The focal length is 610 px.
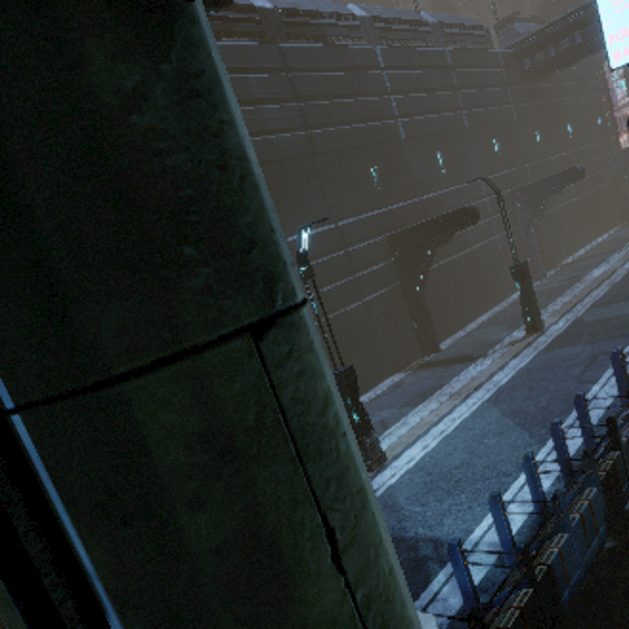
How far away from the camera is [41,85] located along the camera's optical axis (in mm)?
1296

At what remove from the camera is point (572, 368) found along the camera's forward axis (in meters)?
16.5

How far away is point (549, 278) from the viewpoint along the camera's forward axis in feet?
110

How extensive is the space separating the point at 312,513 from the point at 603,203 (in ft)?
162

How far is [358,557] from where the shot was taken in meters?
1.56

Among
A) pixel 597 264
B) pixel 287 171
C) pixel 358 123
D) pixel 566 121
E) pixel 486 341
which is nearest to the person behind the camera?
pixel 287 171

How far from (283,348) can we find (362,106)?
2491 cm

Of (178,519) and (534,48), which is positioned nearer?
(178,519)

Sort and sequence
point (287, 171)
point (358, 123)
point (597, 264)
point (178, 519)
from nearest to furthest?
point (178, 519)
point (287, 171)
point (358, 123)
point (597, 264)

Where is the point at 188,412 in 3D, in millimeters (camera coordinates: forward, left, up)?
(1345, 282, -225)

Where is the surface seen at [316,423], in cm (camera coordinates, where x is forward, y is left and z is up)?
(156, -1, -29)

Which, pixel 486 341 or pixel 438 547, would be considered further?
pixel 486 341

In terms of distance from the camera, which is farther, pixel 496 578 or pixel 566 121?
pixel 566 121

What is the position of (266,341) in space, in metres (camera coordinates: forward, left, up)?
(1.49, 0.12, -0.08)

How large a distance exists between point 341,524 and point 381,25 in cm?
2943

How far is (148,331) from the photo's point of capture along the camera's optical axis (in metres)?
1.33

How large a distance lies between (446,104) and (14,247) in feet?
102

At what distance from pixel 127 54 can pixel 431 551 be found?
369 inches

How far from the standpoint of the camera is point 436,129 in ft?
95.8

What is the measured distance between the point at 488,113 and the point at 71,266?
114ft

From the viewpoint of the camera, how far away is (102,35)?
135cm

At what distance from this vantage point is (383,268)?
949 inches

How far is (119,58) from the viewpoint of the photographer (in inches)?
53.9
